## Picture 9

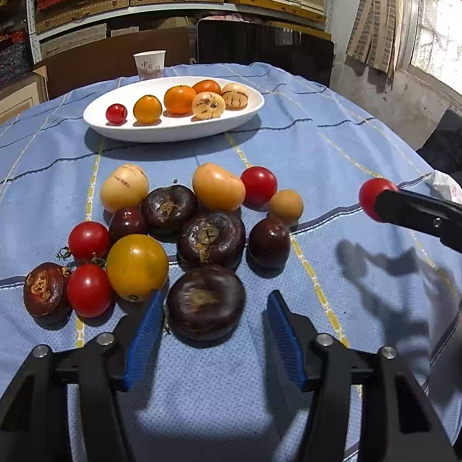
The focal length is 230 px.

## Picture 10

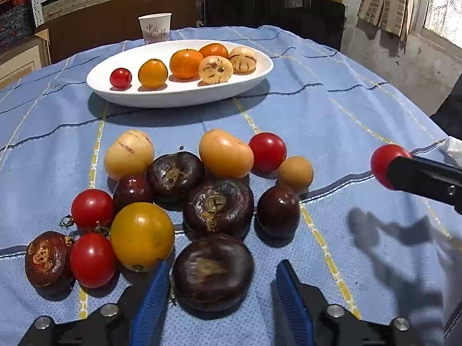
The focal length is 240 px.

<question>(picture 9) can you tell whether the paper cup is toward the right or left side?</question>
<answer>left</answer>
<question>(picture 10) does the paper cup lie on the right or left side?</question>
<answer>left</answer>
